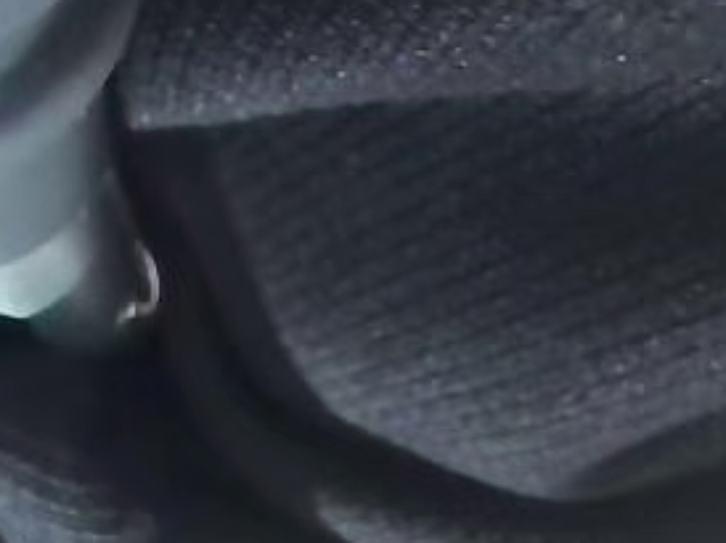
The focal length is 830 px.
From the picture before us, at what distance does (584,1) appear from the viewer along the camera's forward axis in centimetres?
6.7

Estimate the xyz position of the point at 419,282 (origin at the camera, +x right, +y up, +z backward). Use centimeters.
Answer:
(0.5, -0.1, -7.6)

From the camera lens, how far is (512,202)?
7.5 centimetres

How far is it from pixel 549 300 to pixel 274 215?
2.5 cm

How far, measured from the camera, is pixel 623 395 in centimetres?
7.8

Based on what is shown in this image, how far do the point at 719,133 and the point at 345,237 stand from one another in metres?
0.03

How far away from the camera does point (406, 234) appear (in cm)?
7.6

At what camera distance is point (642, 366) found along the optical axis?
0.08 m

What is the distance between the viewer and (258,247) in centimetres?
7.9

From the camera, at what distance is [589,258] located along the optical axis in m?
0.07

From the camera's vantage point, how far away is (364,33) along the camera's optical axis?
66 mm

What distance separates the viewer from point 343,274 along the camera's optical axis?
0.256 feet

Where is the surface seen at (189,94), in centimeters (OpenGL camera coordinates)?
(-1.5, 1.5, -7.0)

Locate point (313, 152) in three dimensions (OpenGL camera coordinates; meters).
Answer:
(-0.005, 0.011, -0.076)
